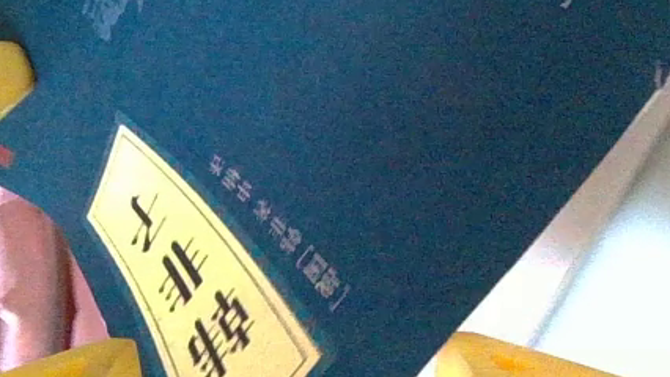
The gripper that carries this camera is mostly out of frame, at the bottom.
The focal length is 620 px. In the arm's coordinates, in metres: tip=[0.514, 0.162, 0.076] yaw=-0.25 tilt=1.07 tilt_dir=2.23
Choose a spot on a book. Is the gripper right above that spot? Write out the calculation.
Book: at (334, 69)
Spot straight below the gripper: (371, 349)
Offset right in the image ≈ -0.012 m
Offset up in the image ≈ 0.050 m
Image right, in the arm's axes = (cos(yaw), sin(yaw)) = (cos(-0.25), sin(-0.25)) = (0.969, -0.247)
Image up, in the arm's axes = (-sin(yaw), cos(yaw)) = (0.247, 0.969)
Move = offset right × image right + offset up × image up = -0.012 × (0.969, -0.247) + 0.050 × (0.247, 0.969) = (0.001, 0.051) m
New position = tip + move = (0.514, 0.162) + (0.001, 0.051) = (0.515, 0.213) m
Distance to move = √(0.001² + 0.051²) = 0.051 m
Lined up (within 0.02 m)? 0.051 ≥ 0.02, so no
